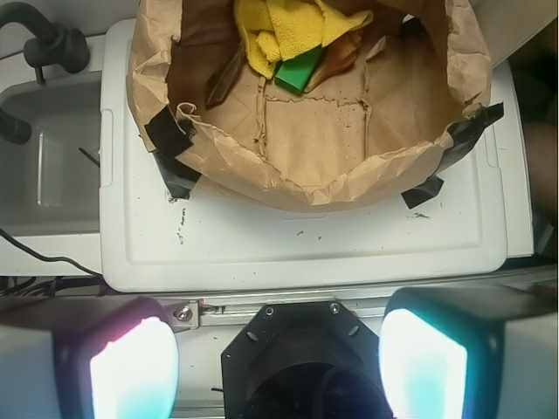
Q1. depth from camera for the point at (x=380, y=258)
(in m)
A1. Around 0.263 metres.

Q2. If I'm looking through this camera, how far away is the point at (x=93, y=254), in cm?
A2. Around 27.3 centimetres.

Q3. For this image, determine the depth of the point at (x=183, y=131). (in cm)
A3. Around 16.5 centimetres.

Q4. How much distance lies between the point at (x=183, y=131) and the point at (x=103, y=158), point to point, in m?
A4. Around 0.155 metres.

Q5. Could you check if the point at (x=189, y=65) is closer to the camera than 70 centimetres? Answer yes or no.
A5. Yes.

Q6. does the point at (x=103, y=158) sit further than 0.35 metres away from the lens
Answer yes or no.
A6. No.

